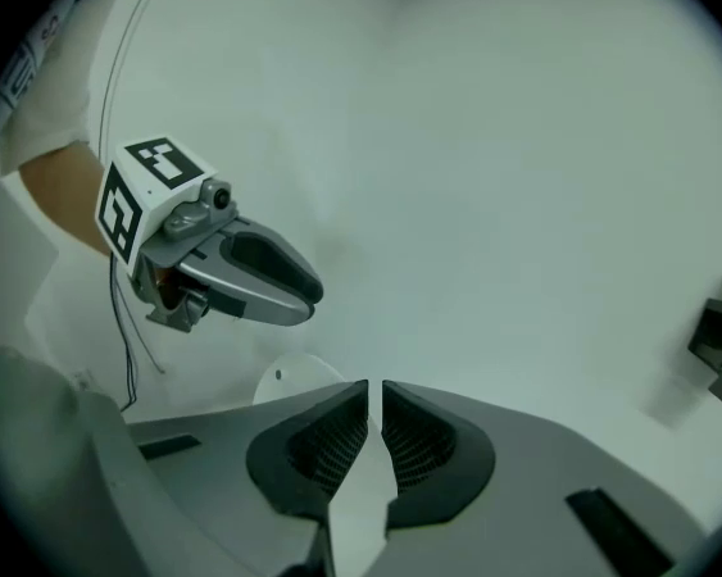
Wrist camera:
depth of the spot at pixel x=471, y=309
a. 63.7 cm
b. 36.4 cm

b

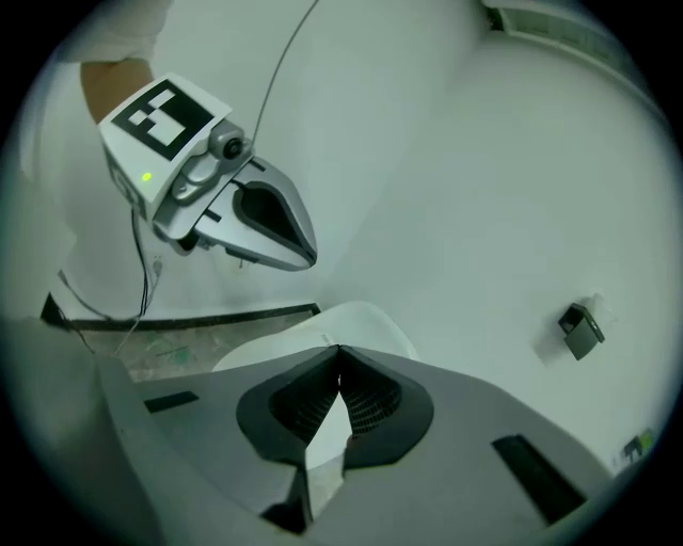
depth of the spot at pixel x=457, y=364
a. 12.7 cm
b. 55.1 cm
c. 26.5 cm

b

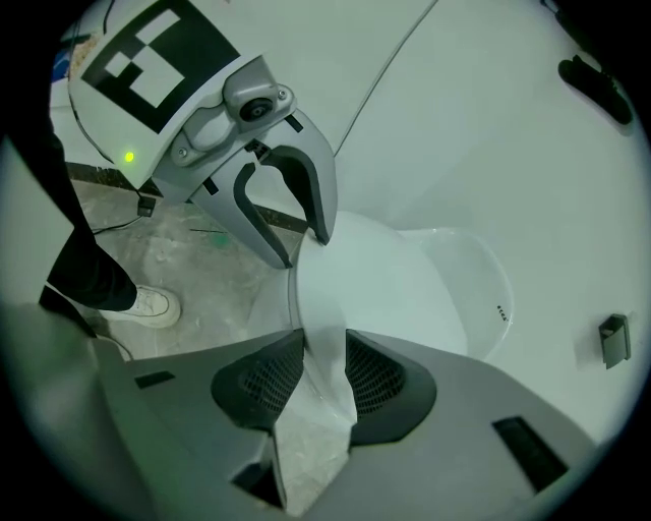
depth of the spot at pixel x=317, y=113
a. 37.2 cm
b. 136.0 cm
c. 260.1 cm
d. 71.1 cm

a

